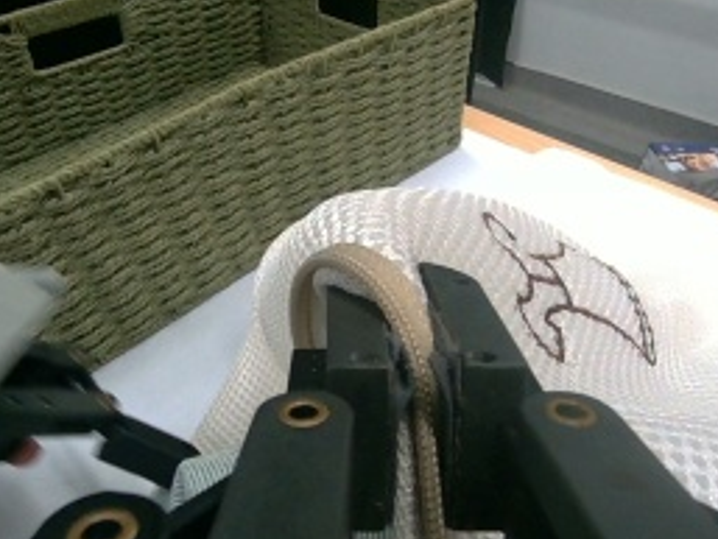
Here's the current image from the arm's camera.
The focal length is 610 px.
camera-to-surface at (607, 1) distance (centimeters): 154.5
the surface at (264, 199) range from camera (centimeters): 36.7
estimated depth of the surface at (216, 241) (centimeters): 35.6
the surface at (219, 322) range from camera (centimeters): 35.9
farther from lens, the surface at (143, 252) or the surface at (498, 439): surface at (143, 252)
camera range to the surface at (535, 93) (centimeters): 181.7
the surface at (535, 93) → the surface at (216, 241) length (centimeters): 166.0
